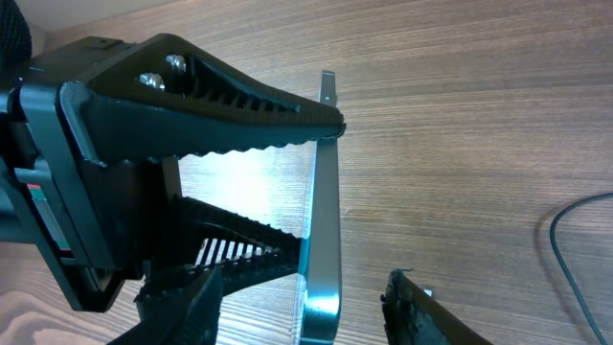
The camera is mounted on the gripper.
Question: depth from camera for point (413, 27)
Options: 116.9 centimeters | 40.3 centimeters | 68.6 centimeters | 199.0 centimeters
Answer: 40.3 centimeters

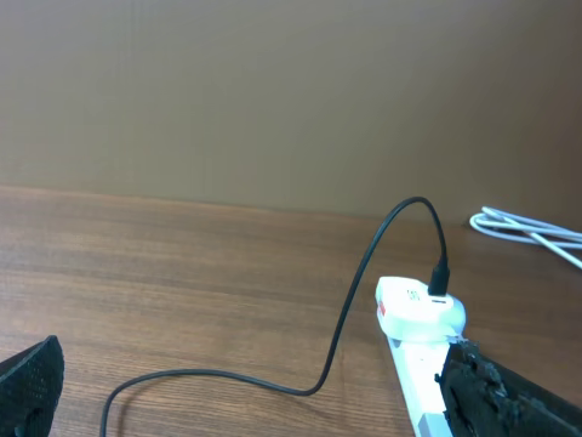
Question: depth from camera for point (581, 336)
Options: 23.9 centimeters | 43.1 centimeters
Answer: 43.1 centimeters

